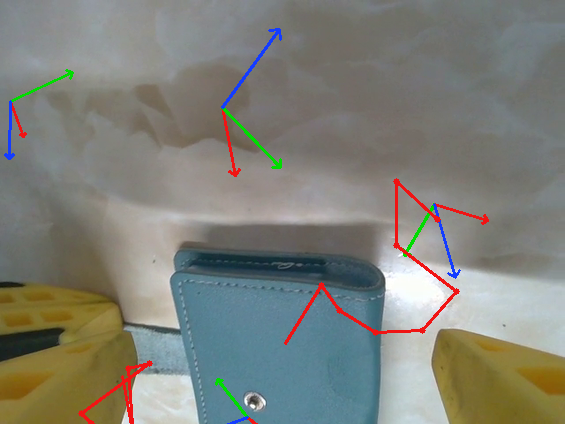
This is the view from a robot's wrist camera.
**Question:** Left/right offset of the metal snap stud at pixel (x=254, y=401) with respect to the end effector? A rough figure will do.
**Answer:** 0.01 meters left

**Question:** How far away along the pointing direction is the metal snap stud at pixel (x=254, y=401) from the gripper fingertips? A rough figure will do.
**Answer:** 0.02 meters

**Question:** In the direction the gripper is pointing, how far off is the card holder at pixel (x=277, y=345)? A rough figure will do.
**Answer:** 0.02 meters

